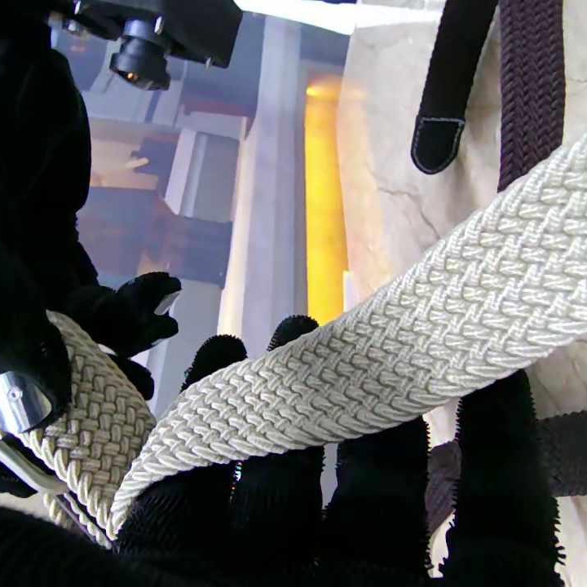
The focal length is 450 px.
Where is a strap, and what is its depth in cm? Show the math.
Location: (436, 96)
Opposite edges: (426, 77), (470, 89)
Size in pixels = √((470 - 426)² + (89 - 77)²) = 46 px
Actual size ≈ 3.0 cm
Distance from the camera = focal length × actual size / size in pixels = 450 × 3.0 / 46 = 29.3 cm
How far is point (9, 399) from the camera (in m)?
0.109
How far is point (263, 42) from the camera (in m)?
0.859
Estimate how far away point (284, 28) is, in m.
0.872
